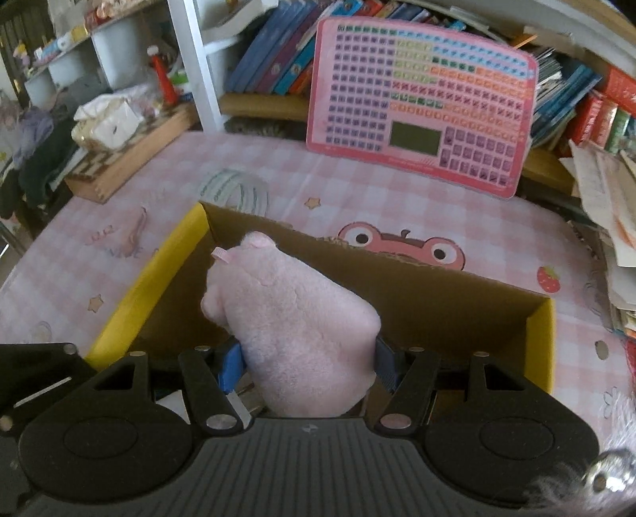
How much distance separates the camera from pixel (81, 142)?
Looks like 0.408 metres.
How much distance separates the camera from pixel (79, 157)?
Looks like 0.466 metres.
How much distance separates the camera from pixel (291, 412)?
Looks like 0.112 metres.
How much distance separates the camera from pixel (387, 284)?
Looks like 0.177 metres.
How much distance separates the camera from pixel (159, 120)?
Looks like 0.486 metres.
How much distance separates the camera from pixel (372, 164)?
Looks like 0.402 metres.
